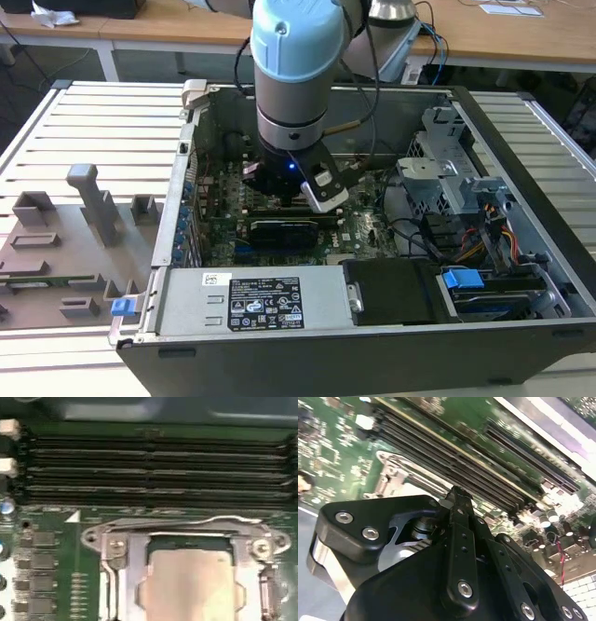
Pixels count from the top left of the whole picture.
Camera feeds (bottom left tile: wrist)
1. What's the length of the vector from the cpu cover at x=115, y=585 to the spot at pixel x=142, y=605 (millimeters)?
15 mm
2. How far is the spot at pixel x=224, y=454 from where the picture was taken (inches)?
8.3 in
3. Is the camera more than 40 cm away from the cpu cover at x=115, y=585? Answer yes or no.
no
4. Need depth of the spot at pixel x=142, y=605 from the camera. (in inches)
7.0 in
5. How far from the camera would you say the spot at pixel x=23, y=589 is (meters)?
0.178 m
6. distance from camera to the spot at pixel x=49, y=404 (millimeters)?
201 mm
